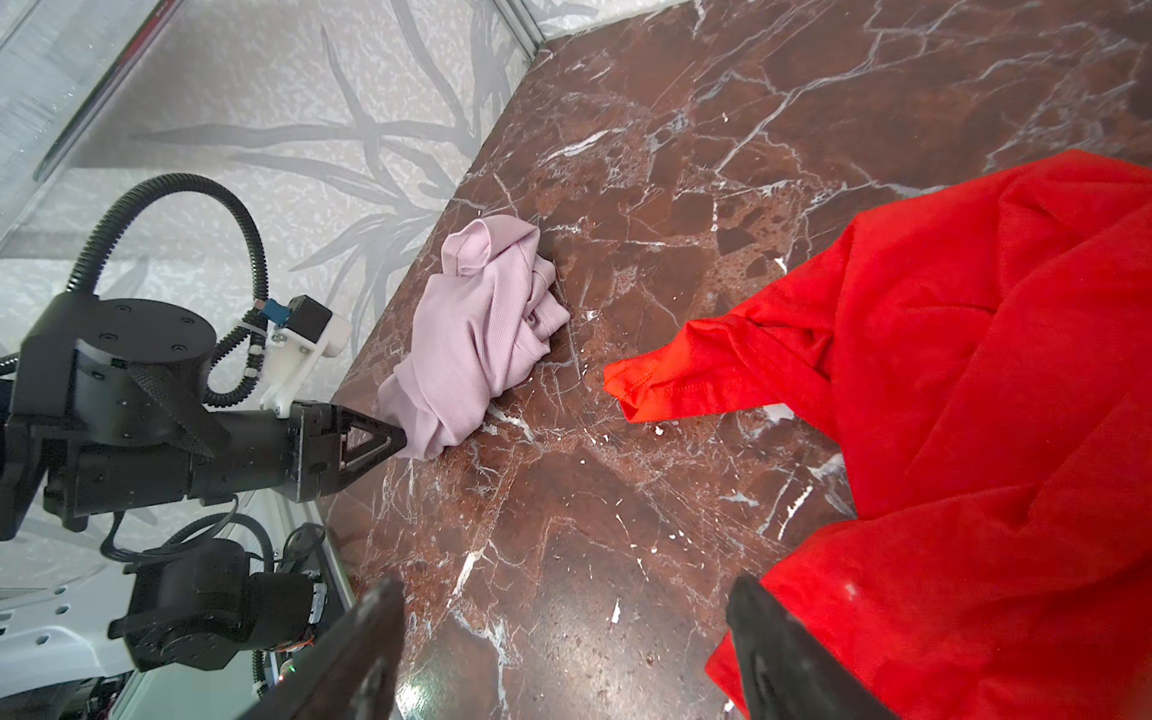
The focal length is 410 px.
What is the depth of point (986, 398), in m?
0.17
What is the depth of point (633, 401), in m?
0.29
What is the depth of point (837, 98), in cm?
30.2
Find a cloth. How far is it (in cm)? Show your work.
Location: (486, 321)
Edges: (427, 459), (530, 225)
Apparent span = √((530 - 427)² + (459 - 225)²) = 256 px
Actual span ≈ 24.0 cm
Depth = focal length · actual span / apparent span = 410 · 24.0 / 256 = 38.4 cm
